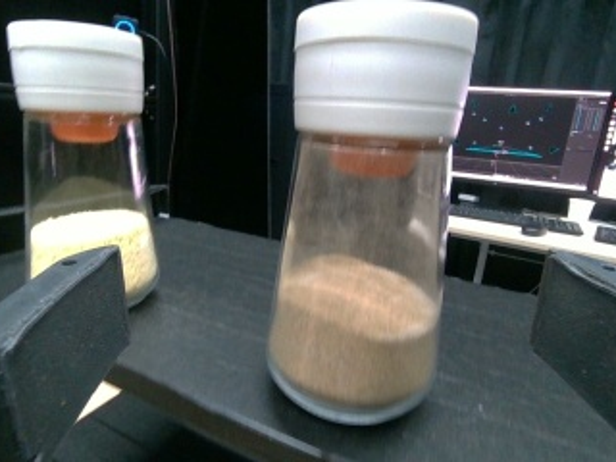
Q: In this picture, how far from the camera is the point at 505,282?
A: about 1710 mm
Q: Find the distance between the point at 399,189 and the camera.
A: about 132 mm
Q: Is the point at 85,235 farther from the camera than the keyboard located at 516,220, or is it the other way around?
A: the keyboard located at 516,220
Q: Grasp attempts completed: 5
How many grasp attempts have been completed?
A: Five grasp attempts have been completed.
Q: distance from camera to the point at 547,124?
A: about 1523 mm
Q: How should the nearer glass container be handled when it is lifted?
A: Gently, gripping the glass and keeping it upright.
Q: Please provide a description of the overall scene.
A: Two glass containers with white lids stand on a dark tabletop, each partly filled with a granular substance. Dark gripper fingers are visible at the left and right edges. In the background, there is a desk with a lit monitor and computer accessories, surrounded by dark curtains.
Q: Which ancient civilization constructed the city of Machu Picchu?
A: The Inca civilization
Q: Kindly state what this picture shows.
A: The picture shows two white-lidded glass containers on a dark table, seen between the fingers of a gripper.
